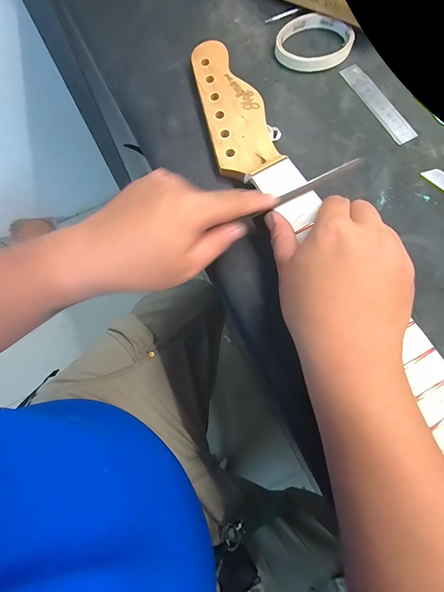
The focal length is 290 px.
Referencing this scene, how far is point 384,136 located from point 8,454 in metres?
0.463

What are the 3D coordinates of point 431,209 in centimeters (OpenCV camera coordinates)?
(22.0, -9.1, 30.2)

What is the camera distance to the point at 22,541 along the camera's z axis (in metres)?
0.161

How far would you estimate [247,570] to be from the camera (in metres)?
0.393

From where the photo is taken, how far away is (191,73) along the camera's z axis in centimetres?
34.6

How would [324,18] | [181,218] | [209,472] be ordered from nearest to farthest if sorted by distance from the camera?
[181,218] < [324,18] < [209,472]

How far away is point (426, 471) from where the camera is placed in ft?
0.570

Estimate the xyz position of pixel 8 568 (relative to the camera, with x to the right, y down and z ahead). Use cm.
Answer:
(-10.9, 13.9, 14.7)

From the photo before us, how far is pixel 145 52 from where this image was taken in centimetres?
35.8

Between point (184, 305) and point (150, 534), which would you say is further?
point (184, 305)

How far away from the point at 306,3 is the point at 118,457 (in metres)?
0.578

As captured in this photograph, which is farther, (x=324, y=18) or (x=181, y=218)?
(x=324, y=18)

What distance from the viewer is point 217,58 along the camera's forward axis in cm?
33.0

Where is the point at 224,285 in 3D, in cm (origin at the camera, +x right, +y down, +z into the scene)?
(0.3, -1.0, 29.1)

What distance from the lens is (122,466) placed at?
11.90 inches

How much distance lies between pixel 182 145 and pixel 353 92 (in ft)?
0.703

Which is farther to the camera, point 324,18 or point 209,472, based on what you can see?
point 209,472

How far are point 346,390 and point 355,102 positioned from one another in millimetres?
334

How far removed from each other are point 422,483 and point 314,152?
31.4cm

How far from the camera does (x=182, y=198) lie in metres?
0.212

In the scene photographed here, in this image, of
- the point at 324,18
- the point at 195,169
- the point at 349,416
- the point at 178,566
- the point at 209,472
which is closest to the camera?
the point at 349,416

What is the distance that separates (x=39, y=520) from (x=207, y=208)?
233 millimetres

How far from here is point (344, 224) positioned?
0.208 meters
